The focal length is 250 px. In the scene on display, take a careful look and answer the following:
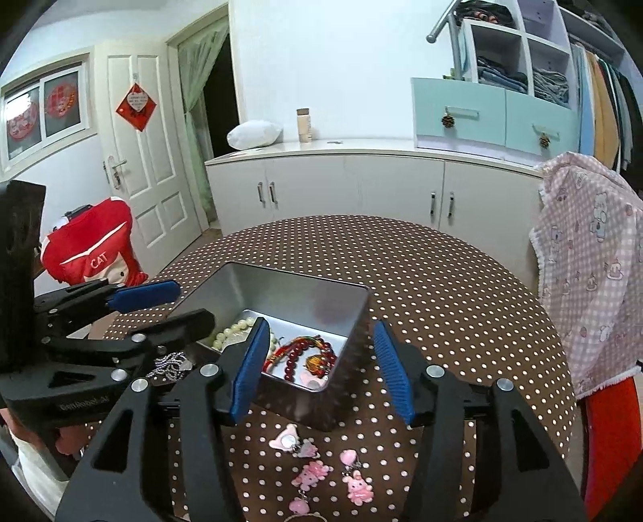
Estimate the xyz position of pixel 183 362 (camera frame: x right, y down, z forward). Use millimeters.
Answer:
(-132, 97, 199)

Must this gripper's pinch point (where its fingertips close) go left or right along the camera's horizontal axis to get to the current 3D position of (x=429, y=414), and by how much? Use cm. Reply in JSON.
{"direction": "right", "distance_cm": 3.0}

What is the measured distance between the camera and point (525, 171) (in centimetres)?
60.7

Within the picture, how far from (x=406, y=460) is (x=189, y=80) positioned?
251.9 cm

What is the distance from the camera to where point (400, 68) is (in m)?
0.922

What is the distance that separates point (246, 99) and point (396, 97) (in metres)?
0.962

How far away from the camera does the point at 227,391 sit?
6.6cm

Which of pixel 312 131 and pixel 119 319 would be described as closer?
pixel 119 319

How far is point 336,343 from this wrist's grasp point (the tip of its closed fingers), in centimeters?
9.6

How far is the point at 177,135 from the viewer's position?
170.9cm

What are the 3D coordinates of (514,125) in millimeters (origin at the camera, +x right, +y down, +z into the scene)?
(719, -507, 605)

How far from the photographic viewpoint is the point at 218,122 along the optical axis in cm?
194.2

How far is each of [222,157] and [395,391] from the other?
1.403 m

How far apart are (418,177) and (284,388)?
86.0cm

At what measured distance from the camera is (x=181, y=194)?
74.51 inches

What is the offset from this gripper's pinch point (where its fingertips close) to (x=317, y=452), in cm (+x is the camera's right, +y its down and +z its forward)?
(-0.4, 9.3, 0.3)

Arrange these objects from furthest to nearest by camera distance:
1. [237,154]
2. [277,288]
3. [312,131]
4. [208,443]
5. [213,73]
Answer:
[213,73]
[312,131]
[237,154]
[277,288]
[208,443]

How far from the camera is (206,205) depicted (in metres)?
2.210

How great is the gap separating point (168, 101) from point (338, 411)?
2399 mm

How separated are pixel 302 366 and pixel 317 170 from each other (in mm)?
877

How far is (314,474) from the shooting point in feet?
0.384

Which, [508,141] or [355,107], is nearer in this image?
[508,141]

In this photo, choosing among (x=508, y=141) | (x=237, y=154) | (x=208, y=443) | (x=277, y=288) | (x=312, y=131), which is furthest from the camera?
(x=312, y=131)

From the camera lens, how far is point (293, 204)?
3.533 feet

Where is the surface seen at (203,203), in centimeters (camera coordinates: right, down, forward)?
(-113.5, -57.0, 217.3)

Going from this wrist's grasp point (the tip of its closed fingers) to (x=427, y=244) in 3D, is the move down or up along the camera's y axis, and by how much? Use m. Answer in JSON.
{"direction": "up", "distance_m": 0.063}
